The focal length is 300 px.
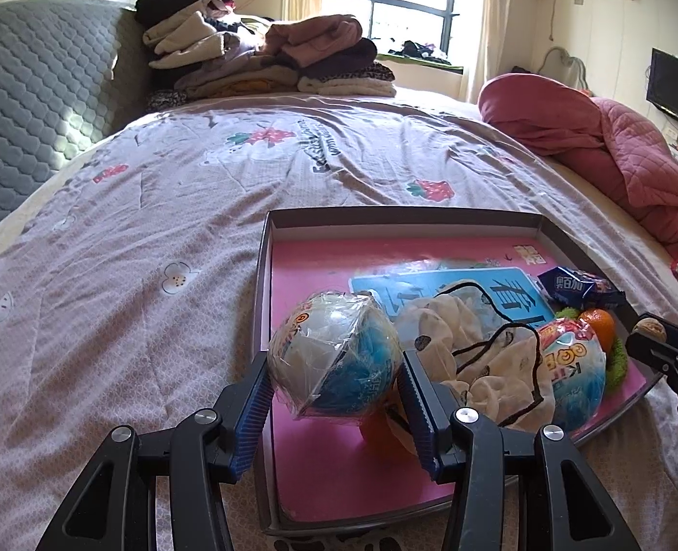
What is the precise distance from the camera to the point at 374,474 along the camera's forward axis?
0.119 metres

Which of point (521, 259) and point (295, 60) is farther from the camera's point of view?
point (295, 60)

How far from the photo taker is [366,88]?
38.69 inches

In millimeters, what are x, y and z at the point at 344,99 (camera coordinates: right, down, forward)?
(16, -479, 715)

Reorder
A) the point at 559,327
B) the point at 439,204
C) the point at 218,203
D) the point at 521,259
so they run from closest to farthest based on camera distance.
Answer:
the point at 559,327 < the point at 521,259 < the point at 218,203 < the point at 439,204

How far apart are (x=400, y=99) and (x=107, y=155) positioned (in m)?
1.011

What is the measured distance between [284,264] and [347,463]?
0.155m

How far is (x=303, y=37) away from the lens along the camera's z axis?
844 millimetres

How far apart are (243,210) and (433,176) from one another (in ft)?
0.882

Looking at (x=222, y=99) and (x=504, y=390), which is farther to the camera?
(x=222, y=99)

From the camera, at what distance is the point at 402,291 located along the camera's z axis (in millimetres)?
218

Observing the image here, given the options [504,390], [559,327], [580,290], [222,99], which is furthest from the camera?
[222,99]

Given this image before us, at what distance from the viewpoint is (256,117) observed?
566 millimetres

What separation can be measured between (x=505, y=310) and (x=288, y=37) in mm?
1163

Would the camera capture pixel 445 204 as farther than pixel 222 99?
No

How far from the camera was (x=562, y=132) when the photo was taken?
1.898ft

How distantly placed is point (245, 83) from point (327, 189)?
0.929m

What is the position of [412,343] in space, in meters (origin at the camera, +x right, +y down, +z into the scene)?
(0.028, 0.026, 0.112)

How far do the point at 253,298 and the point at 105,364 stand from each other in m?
0.117

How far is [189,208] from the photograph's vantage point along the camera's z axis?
0.286m

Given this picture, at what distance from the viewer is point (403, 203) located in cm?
33.3

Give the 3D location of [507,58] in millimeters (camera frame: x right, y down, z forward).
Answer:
(1703, -2221, 2080)

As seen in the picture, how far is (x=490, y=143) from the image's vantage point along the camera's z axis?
0.580 meters
